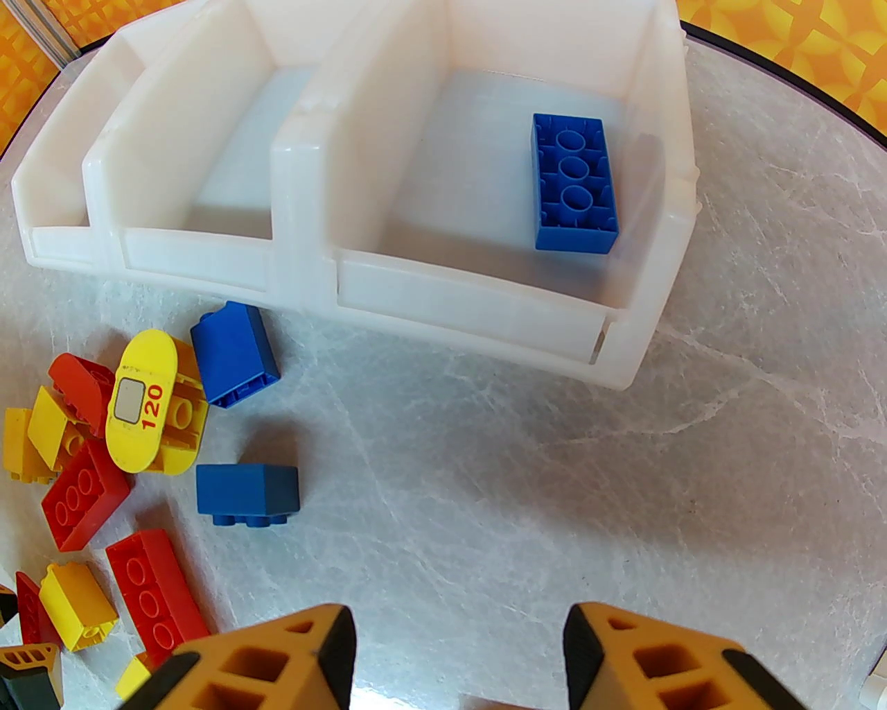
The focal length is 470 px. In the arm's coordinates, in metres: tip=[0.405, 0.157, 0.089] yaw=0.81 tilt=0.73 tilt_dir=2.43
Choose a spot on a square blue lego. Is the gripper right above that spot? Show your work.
Square blue lego: at (571, 161)
Spot straight below the gripper: (463, 560)
Error right in the image ≈ 0.050 m
Error up in the image ≈ 0.157 m
Image right, in the arm's axes = (cos(yaw), sin(yaw)) = (cos(0.81), sin(0.81)) = (0.689, 0.724)
Image up, in the arm's axes = (-sin(yaw), cos(yaw)) = (-0.724, 0.689)
Move = error right × image right + error up × image up = 0.050 × (0.689, 0.724) + 0.157 × (-0.724, 0.689) = (-0.079, 0.144) m
Goal = tip + move = (0.405, 0.157) + (-0.079, 0.144) = (0.326, 0.301) m
Length of the move = √((-0.079)² + 0.144²) = 0.164 m
Lined up (within 0.02 m)? 0.164 ≥ 0.02, so no
